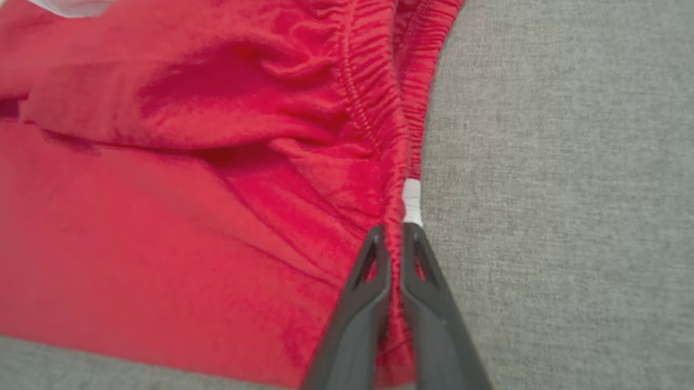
<question>Depth estimate for the elastic waistband @ column 397, row 161, please. Round it.</question>
<answer>11 cm</answer>
<question>Measure the straight-line distance from the spot at column 268, row 237 to the elastic waistband @ column 397, row 161. Round it.</question>
<answer>5 cm</answer>
<question>Tell me the distance between the camera and the spot at column 189, row 108. Round it.</question>
<answer>13 cm</answer>
<question>Estimate how far the spot at column 97, row 41 lies from the spot at column 189, row 108 in the physical scene. Round it.</question>
<answer>4 cm</answer>
<question>How far from the camera would you say the spot at column 380, row 67 is? Round it.</question>
<answer>12 cm</answer>
<question>How far is the spot at column 354, row 190 from me, looking through this camera? Round it.</question>
<answer>12 cm</answer>
<question>Estimate depth: the spot at column 455, row 183. Round it.</question>
<answer>12 cm</answer>
<question>Range to the spot at column 150, row 270? Round it.</question>
<answer>13 cm</answer>
